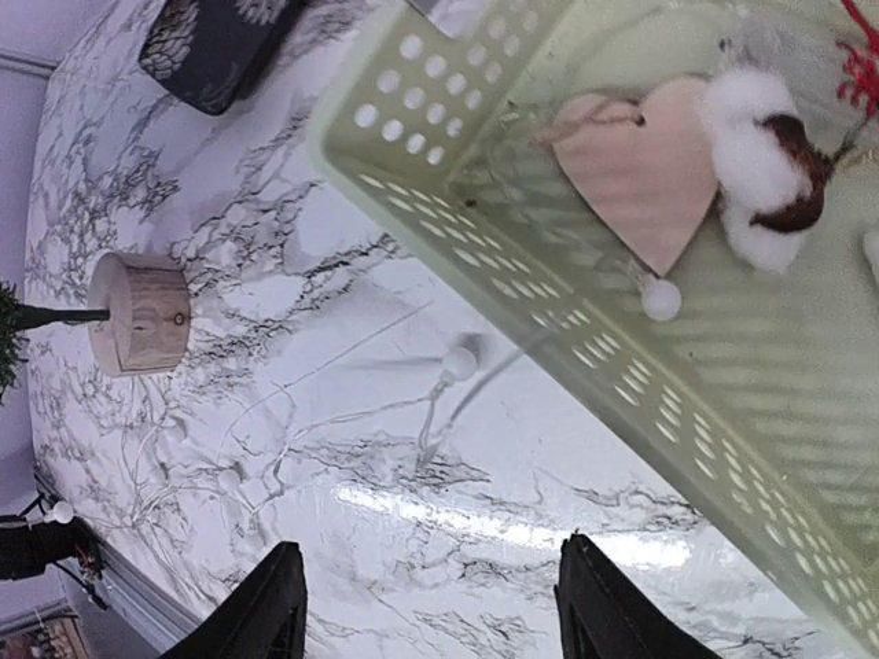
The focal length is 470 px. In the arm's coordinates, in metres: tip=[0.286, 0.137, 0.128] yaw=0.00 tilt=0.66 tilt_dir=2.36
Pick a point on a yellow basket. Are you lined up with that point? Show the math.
Yellow basket: at (746, 397)
Where the gripper would land if it went straight down: (558, 443)
Gap right in the image ≈ 0.079 m
Gap up in the image ≈ 0.022 m
Image right, in the arm's axes = (cos(yaw), sin(yaw)) = (cos(0.00), sin(0.00)) = (1.000, 0.000)
Image up, in the arm's axes = (-sin(yaw), cos(yaw)) = (0.000, 1.000)
Move = gap right × image right + gap up × image up = 0.079 × (1.000, 0.000) + 0.022 × (0.000, 1.000) = (0.079, 0.022) m
Goal = tip + move = (0.286, 0.137) + (0.079, 0.022) = (0.365, 0.159) m
Distance to move = √(0.079² + 0.022²) = 0.082 m
Lined up (within 0.02 m)? 0.082 ≥ 0.02, so no
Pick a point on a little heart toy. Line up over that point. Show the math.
Little heart toy: at (636, 158)
Where the gripper would land if it went straight down: (558, 443)
Gap right in the image ≈ 0.037 m
Gap up in the image ≈ 0.116 m
Image right, in the arm's axes = (cos(yaw), sin(yaw)) = (cos(0.00), sin(0.00)) = (1.000, 0.000)
Image up, in the arm's axes = (-sin(yaw), cos(yaw)) = (0.000, 1.000)
Move = gap right × image right + gap up × image up = 0.037 × (1.000, 0.000) + 0.116 × (0.000, 1.000) = (0.037, 0.116) m
Goal = tip + move = (0.286, 0.137) + (0.037, 0.116) = (0.323, 0.253) m
Distance to move = √(0.037² + 0.116²) = 0.122 m
Lined up before moving (within 0.02 m)? 0.122 ≥ 0.02, so no
